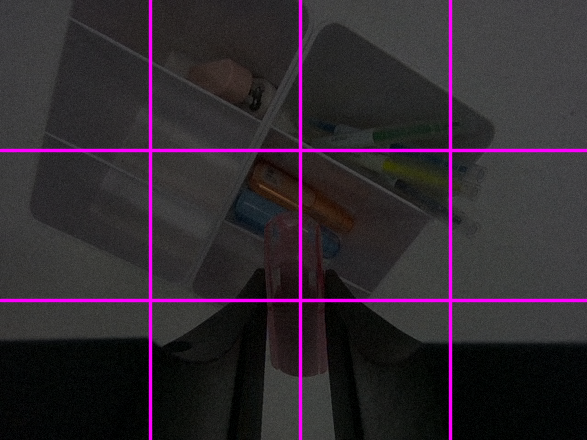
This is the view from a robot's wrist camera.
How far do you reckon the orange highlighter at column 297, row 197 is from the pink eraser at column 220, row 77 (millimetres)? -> 94
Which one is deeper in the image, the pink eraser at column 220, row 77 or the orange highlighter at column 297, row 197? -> orange highlighter
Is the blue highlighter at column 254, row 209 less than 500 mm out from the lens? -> Yes.
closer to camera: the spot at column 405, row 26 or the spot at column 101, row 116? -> spot at column 101, row 116
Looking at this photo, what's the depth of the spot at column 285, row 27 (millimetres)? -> 163
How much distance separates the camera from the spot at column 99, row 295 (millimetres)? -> 266
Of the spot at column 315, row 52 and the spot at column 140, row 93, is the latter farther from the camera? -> Yes.
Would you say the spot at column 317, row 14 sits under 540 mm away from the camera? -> Yes.
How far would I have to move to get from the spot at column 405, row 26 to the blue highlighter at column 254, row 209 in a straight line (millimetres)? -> 195
